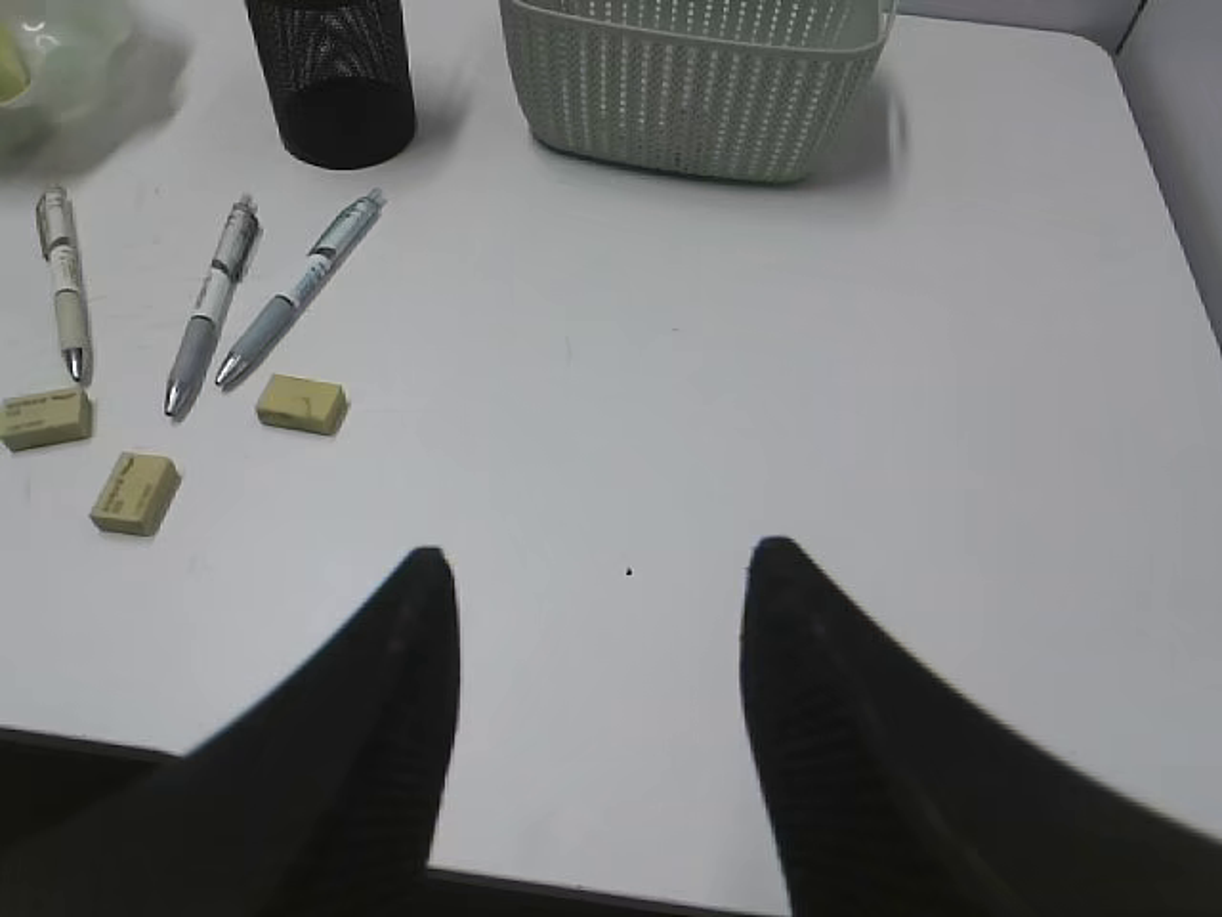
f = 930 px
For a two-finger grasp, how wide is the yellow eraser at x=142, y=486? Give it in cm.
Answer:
Around 2.4 cm
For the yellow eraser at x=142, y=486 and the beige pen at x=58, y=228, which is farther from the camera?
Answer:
The beige pen
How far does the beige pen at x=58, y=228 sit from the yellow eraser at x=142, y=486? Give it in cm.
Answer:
Around 17.8 cm
